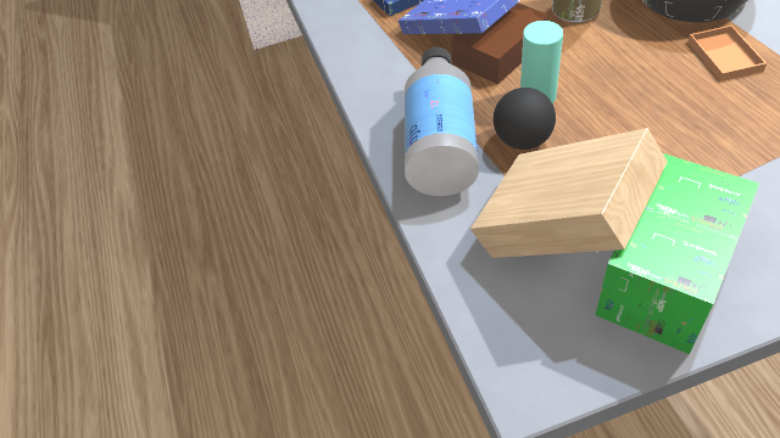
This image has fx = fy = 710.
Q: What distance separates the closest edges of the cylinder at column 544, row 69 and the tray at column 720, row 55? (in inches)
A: 6.2 in
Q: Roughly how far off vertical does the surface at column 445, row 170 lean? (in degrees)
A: 0°
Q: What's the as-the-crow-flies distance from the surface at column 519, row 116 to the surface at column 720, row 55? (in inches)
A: 10.0 in
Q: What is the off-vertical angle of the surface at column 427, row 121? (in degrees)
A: 71°
